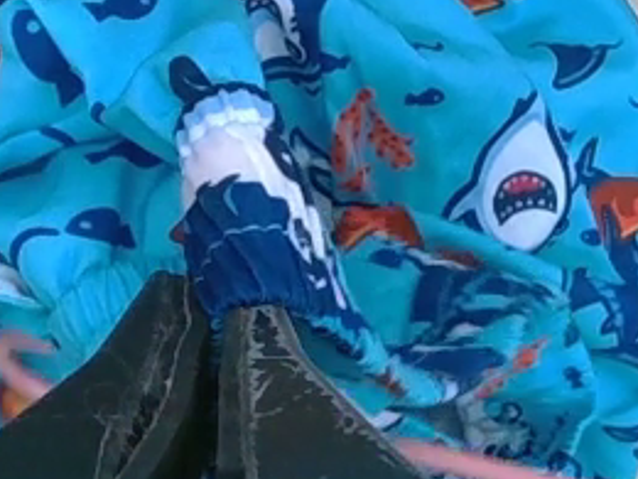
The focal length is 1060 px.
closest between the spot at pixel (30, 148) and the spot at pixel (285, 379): The spot at pixel (285, 379).
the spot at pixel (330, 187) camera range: 14.1 inches.
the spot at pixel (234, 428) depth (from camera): 3.6 inches.
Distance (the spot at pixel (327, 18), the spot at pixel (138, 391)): 9.6 inches.
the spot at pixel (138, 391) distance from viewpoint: 3.9 inches.
